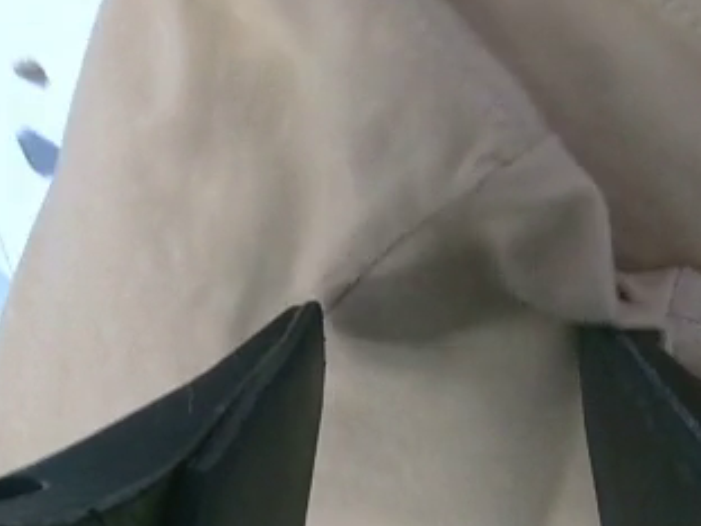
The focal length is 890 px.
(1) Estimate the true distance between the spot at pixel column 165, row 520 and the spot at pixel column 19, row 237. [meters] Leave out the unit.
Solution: 0.148
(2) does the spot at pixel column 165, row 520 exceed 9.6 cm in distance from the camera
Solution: No.
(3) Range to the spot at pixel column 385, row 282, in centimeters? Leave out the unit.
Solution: 15.1
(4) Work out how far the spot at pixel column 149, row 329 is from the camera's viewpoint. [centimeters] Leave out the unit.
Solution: 18.8
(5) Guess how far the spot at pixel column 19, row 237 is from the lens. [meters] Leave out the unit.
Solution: 0.207
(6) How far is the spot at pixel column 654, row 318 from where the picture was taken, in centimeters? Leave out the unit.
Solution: 13.2
